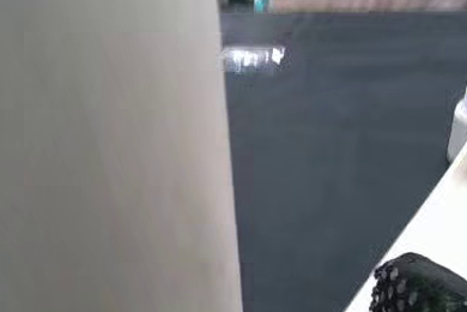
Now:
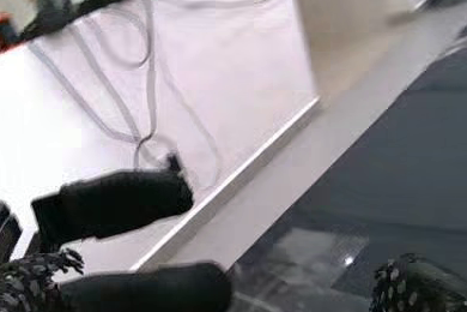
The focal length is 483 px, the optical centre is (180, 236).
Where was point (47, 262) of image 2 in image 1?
on the gripper
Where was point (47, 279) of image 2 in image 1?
on the gripper
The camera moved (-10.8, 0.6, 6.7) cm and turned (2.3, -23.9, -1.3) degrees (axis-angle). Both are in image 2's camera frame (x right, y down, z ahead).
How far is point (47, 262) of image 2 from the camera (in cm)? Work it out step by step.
Match in image 1: it moves with the camera, so can't triangulate
Depth ~ 9.5 cm
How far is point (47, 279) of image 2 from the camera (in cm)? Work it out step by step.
Match in image 1: it moves with the camera, so can't triangulate
Depth ~ 9.0 cm
